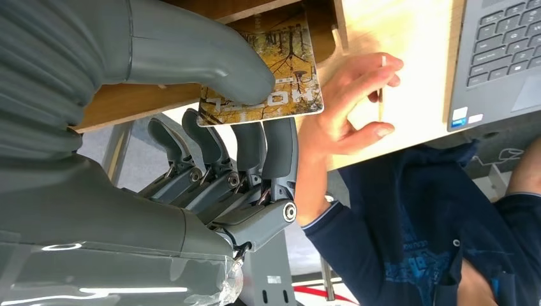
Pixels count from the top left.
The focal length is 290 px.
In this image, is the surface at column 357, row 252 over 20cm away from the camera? yes
